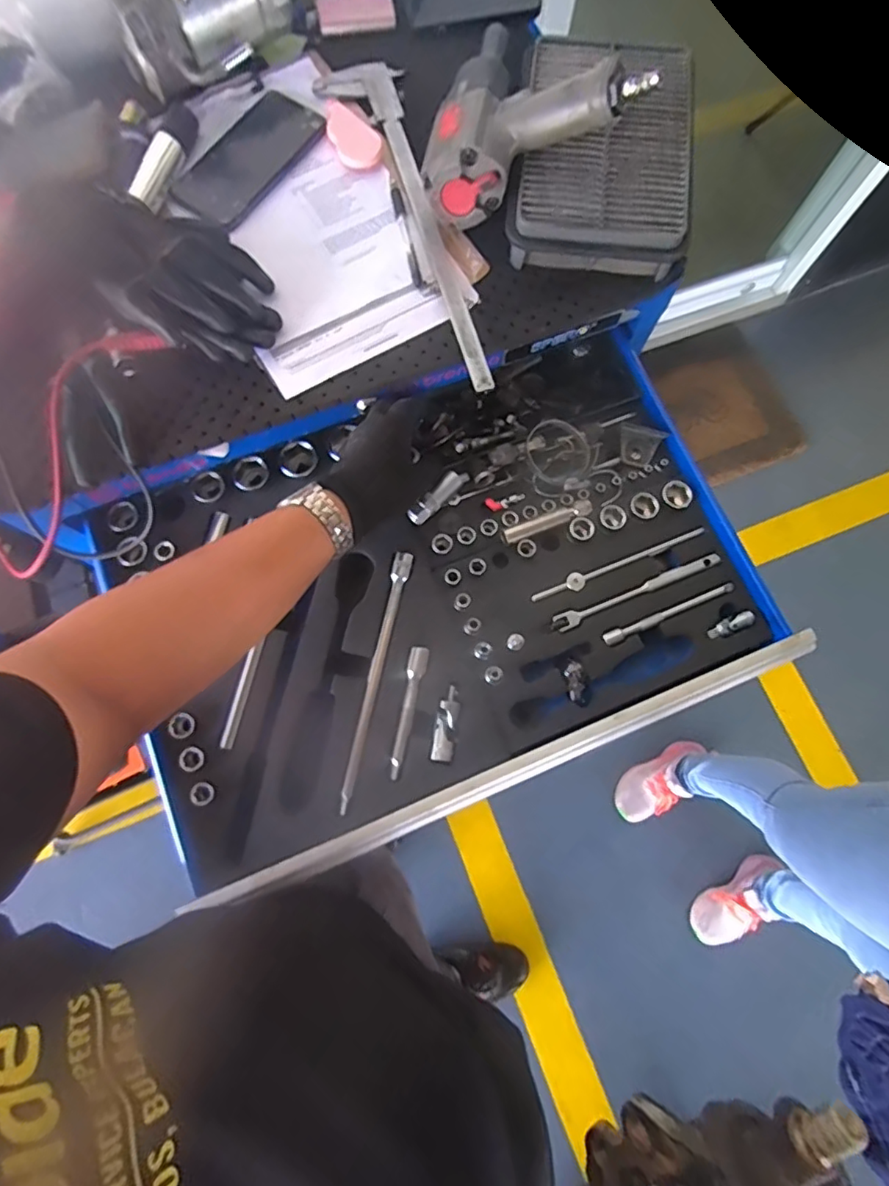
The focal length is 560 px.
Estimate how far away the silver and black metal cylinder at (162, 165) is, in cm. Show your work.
Opposite edges: (190, 110), (140, 202)
Actual size ~ 10.2 cm
Size in the image = sqrt((190 - 140)**2 + (202 - 110)**2) = 105 px
Depth = focal length * actual size / size in the image = 560 * 10.2 / 105 = 54.4 cm
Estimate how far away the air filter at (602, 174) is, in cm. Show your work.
Opposite edges: (596, 42), (596, 272)
Actual size ~ 22.1 cm
Size in the image = 272 - 42 = 230 px
Depth = focal length * actual size / size in the image = 560 * 22.1 / 230 = 53.8 cm
